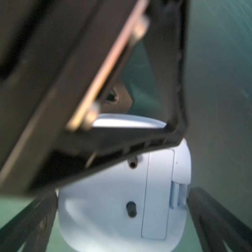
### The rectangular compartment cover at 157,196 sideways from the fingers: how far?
right 2.0 centimetres

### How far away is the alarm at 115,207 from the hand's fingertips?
1.0 centimetres

